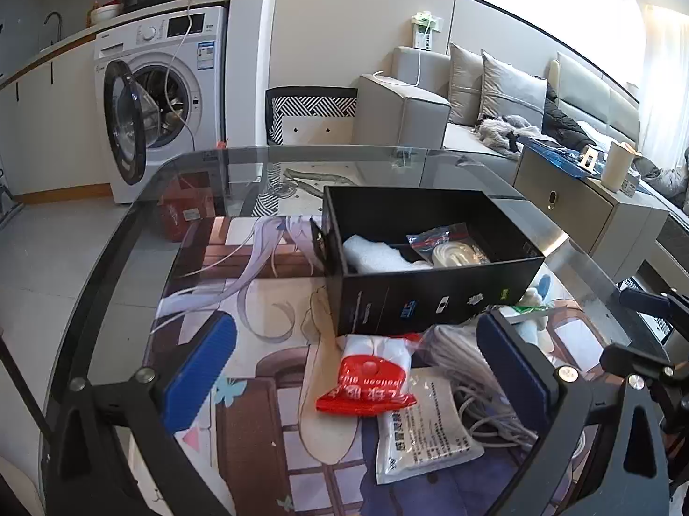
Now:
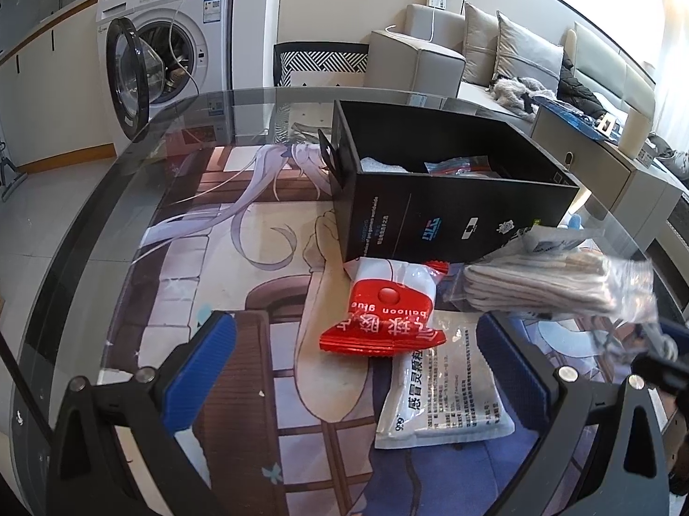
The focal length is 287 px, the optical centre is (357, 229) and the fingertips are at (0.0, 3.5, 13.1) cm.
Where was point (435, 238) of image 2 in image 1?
[412, 315]
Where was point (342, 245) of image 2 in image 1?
[334, 320]
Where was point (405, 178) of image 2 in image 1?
[384, 276]
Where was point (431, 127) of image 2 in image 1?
[412, 202]
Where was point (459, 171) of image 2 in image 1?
[438, 242]
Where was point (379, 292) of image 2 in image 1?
[361, 366]
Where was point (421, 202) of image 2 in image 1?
[398, 290]
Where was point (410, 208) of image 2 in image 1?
[389, 296]
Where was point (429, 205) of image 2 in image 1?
[406, 291]
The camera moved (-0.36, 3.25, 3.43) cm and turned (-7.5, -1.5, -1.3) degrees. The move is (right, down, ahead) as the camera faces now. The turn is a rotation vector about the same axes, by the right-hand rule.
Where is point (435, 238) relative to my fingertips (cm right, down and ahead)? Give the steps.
Same point in image 1: (412, 315)
Lens distortion: too large to triangulate
Depth ≈ 17.8 cm
Right of the camera ≈ 5.0 cm
Down from the camera ≈ 0.5 cm
From the fingertips = (right, down, depth) − fingertips = (5.0, 0.5, 17.8) − (0.0, 3.5, 13.1) = (5.0, -3.0, 4.7) cm
Between the fingers? no
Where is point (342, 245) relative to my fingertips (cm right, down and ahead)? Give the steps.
Same point in image 1: (334, 320)
Lens distortion: too large to triangulate
Depth ≈ 19.0 cm
Right of the camera = (x − centre x) × depth / focal length = (342 − 357) × 19.0 / 287 = -1.0 cm
Down from the camera = (y − centre y) × depth / focal length = (245 − 229) × 19.0 / 287 = 1.1 cm
From the fingertips = (right, down, depth) − fingertips = (-1.0, 1.1, 19.0) − (0.0, 3.5, 13.1) = (-1.0, -2.4, 5.9) cm
Between the fingers? no
